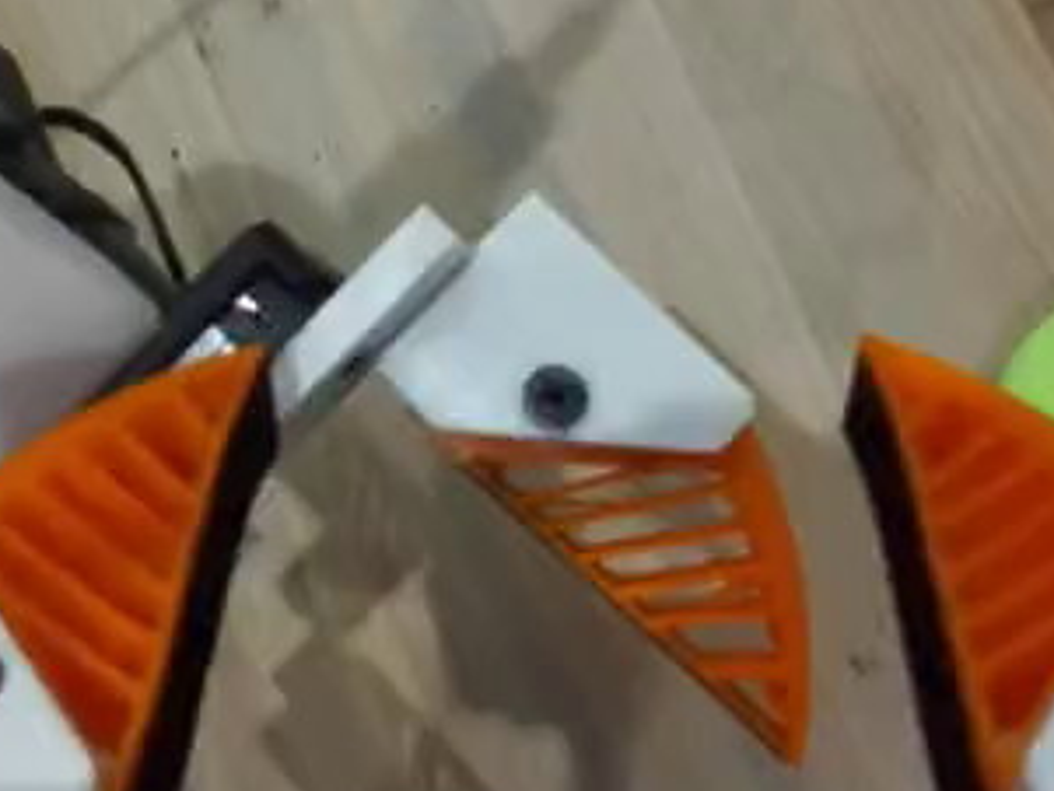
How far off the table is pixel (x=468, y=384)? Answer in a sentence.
Its height is 6.8in.
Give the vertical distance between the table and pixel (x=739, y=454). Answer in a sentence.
Its height is 6.6in.
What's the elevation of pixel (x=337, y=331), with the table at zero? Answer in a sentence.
Its height is 7.4in.
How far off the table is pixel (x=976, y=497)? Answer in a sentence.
It's 10.2in up.
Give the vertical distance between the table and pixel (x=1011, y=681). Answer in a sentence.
Its height is 10.9in.
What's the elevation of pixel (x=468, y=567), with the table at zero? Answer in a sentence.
Its height is 0.0in.
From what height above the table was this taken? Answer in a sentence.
It's 14.9in up.
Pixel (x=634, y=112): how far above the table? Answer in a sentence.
Its height is 0.0in.
